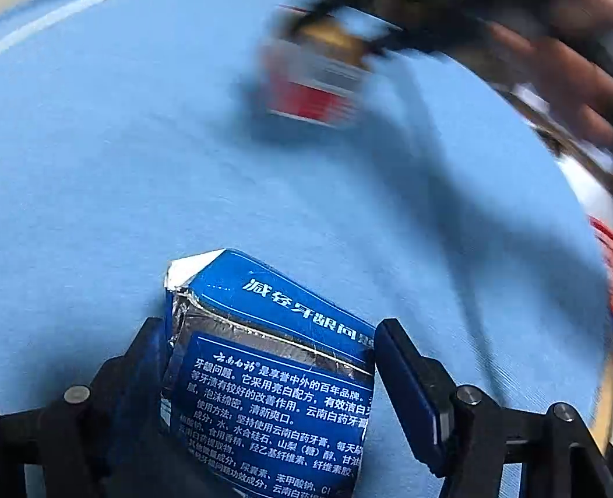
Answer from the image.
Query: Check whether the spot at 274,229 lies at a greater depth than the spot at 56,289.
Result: Yes
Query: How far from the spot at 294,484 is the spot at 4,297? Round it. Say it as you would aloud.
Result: Sixteen centimetres
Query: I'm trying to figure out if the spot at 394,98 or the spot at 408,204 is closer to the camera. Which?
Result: The spot at 408,204
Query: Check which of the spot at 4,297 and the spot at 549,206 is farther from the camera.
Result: The spot at 549,206
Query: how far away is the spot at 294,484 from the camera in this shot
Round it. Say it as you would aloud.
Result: Nine centimetres
